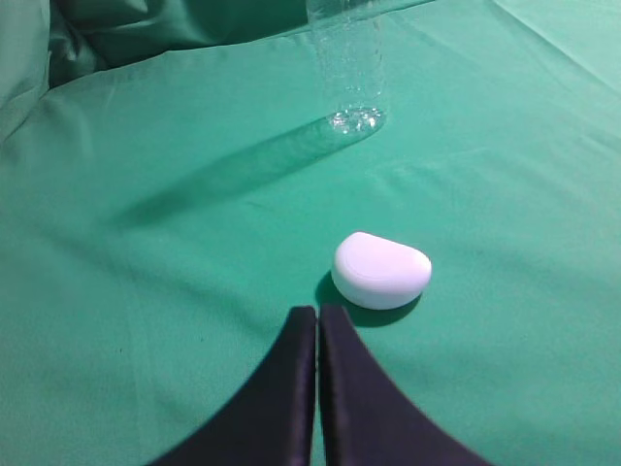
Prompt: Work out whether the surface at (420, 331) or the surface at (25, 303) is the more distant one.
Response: The surface at (25, 303), by depth.

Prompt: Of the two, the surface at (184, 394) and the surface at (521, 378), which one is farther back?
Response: The more distant is the surface at (184, 394).

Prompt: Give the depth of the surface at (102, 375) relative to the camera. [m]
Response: Approximately 0.302 m.

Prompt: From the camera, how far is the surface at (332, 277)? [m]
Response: 0.309 m, roughly.

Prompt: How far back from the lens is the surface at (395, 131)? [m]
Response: It's roughly 0.413 m from the lens.

